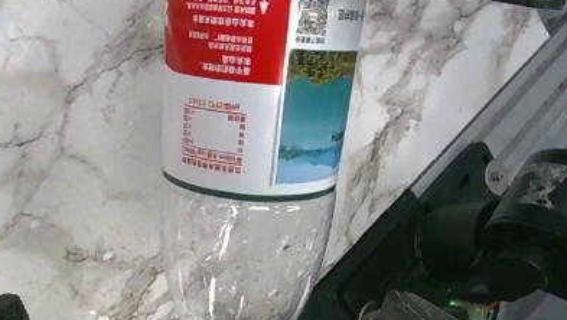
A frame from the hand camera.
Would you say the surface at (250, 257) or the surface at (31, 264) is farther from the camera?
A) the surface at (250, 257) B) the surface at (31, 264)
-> B
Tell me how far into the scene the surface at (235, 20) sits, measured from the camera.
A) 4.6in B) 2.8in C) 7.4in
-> C
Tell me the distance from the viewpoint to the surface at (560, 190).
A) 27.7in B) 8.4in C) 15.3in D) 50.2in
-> C
